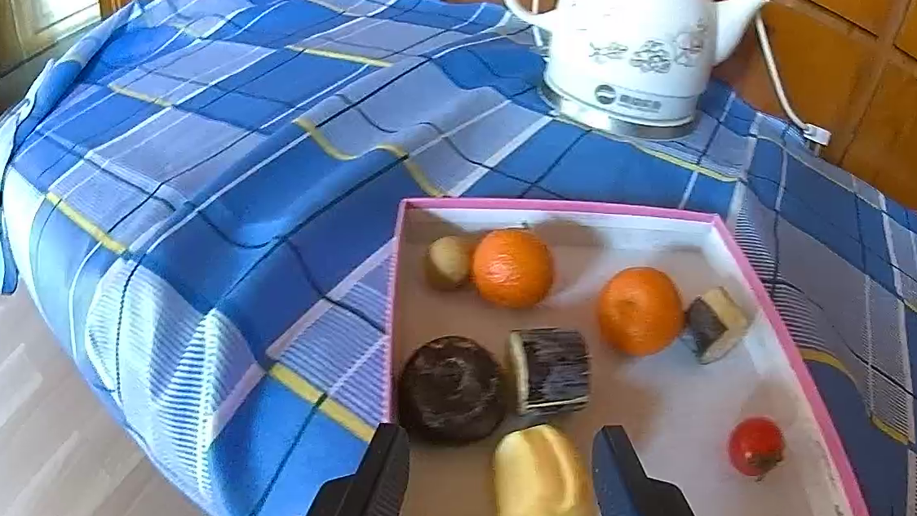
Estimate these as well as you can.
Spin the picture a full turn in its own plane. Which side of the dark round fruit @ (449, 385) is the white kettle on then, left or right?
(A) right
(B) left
A
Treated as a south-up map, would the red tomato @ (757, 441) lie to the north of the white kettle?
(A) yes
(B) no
A
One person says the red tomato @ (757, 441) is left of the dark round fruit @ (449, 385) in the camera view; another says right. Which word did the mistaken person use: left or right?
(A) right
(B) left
B
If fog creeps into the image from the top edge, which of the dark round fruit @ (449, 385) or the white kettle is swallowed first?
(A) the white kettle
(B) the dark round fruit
A
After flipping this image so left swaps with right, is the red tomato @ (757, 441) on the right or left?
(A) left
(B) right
A
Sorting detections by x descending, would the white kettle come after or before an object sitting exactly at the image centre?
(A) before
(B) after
A
